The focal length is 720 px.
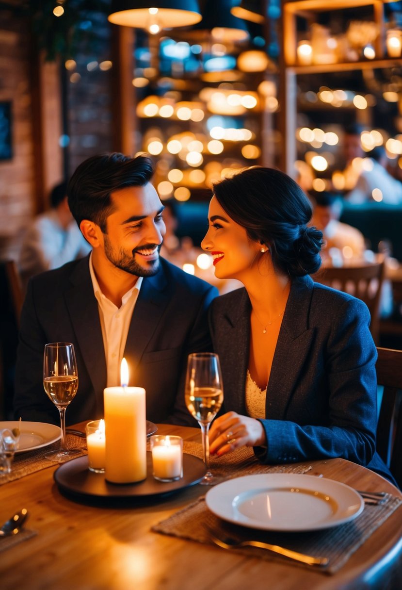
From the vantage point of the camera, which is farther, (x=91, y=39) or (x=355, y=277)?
(x=91, y=39)

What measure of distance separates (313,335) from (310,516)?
0.67m

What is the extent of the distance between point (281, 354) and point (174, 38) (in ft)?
17.4

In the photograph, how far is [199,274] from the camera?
165 inches

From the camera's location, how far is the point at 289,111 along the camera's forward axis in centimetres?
570

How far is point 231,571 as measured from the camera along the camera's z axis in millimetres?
1073

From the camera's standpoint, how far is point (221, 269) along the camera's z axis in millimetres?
2010

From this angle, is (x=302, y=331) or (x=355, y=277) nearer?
(x=302, y=331)

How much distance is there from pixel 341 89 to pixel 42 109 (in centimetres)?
518

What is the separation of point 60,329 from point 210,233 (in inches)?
21.4

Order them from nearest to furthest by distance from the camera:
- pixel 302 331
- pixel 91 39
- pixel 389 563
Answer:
1. pixel 389 563
2. pixel 302 331
3. pixel 91 39

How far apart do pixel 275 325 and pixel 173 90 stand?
21.4ft

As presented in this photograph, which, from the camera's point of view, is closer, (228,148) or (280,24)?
(280,24)

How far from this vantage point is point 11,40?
535 cm

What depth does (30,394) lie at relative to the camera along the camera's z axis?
2.11m

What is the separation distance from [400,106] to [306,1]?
13.8 feet

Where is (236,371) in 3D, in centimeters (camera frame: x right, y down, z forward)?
(10, 21, 198)

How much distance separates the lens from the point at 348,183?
788cm

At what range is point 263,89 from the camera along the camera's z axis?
7.24 meters

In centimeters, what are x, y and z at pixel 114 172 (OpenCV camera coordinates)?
(-26, -37, 218)

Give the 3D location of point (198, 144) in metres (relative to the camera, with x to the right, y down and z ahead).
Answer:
(-0.03, -1.75, 8.34)

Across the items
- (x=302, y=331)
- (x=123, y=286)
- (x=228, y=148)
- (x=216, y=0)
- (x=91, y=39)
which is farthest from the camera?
(x=228, y=148)

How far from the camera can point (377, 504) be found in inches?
51.1
